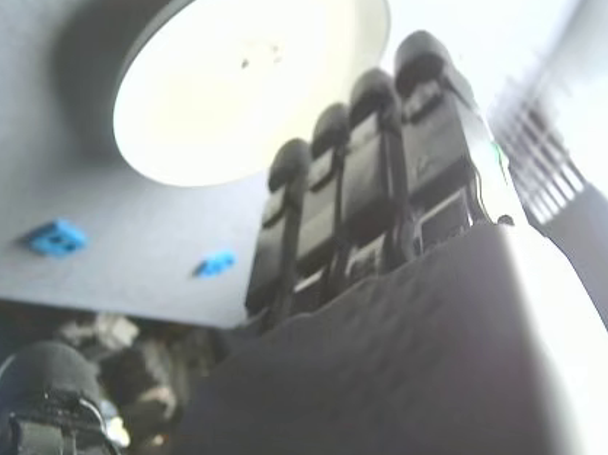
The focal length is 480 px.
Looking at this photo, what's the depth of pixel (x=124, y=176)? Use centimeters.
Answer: About 34.6 cm
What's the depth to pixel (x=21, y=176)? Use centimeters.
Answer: About 29.0 cm
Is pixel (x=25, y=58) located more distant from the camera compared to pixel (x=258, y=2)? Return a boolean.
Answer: False
